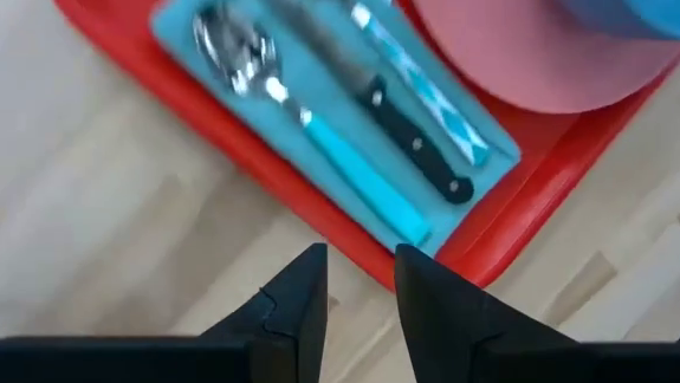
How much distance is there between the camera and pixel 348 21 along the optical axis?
0.242m

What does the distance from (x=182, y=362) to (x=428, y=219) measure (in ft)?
0.780

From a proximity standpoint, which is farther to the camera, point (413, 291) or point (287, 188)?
point (287, 188)

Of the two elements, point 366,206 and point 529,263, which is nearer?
point 366,206

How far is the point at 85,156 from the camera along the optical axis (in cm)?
22.9

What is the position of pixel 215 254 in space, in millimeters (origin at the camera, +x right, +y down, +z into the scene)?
(-83, 42, 253)

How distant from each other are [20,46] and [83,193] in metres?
0.089

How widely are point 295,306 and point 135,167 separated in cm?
20.9

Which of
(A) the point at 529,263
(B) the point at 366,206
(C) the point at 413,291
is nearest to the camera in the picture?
(C) the point at 413,291

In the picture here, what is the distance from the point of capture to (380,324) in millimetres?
286

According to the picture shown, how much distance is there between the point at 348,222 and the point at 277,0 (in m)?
0.145

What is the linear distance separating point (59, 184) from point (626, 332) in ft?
1.497

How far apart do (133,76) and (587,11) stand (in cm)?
29.4

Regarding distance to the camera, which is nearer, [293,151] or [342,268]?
[293,151]

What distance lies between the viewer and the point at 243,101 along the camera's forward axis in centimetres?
22.8

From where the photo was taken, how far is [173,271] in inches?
9.76

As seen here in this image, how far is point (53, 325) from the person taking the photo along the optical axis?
236 mm

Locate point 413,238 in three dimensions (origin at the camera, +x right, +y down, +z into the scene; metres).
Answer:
(0.049, 0.031, 0.256)

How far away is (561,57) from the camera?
0.284m

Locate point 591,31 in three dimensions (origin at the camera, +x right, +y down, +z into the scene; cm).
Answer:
(18.3, -11.6, 28.1)

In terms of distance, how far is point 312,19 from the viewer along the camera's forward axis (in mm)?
239

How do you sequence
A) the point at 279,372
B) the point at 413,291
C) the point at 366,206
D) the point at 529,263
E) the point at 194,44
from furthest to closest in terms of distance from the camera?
the point at 529,263
the point at 366,206
the point at 194,44
the point at 413,291
the point at 279,372

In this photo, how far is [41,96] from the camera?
0.721 ft
